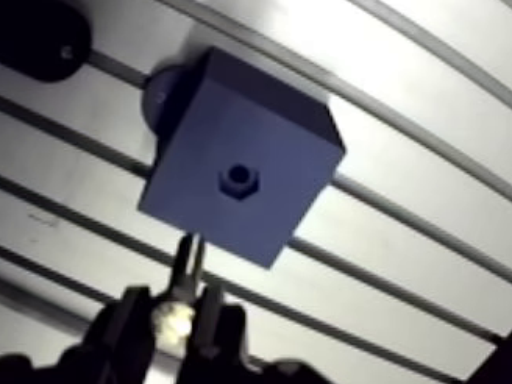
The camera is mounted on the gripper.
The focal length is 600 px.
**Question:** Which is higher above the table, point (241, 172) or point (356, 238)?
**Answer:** point (241, 172)

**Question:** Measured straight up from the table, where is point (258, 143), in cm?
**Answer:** 7.0

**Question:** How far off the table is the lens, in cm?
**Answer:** 32.4

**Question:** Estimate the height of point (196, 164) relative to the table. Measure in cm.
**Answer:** 7.0

